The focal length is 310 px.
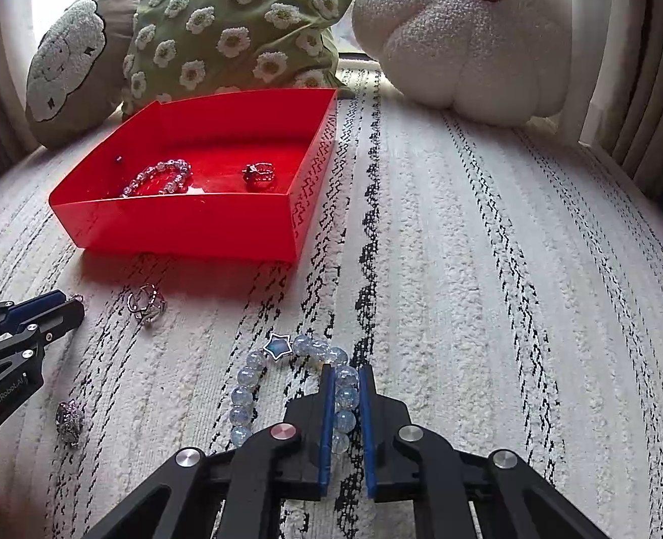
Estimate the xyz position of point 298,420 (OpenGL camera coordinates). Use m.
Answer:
(-0.010, -0.043, -0.080)

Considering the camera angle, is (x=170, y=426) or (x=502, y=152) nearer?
(x=170, y=426)

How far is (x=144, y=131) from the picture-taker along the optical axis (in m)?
0.26

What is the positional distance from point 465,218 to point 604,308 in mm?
131

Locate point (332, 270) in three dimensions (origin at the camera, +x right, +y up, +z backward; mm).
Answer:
(0, -1, -183)

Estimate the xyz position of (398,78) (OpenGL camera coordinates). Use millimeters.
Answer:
(84, 253, -346)

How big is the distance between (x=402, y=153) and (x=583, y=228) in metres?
0.19

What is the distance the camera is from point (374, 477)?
6.0cm

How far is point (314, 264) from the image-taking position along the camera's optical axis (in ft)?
0.61

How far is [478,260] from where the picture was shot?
188mm

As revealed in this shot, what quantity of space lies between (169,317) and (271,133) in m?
0.21

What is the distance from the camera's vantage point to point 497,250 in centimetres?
19.4

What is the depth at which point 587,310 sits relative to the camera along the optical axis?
0.523ft

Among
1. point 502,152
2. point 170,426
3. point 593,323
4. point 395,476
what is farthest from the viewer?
point 502,152

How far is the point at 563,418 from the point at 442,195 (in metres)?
0.18

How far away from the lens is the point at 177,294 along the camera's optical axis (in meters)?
0.17

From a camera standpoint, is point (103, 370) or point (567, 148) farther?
point (567, 148)

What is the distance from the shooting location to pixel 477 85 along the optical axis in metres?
0.29

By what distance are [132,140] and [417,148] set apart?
287 mm

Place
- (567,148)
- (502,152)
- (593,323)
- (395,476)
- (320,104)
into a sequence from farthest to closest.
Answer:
(567,148) > (502,152) > (320,104) > (593,323) > (395,476)

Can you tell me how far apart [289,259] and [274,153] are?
141 mm

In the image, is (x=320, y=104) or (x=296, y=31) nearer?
(x=320, y=104)

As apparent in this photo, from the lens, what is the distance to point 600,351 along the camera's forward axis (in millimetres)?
139
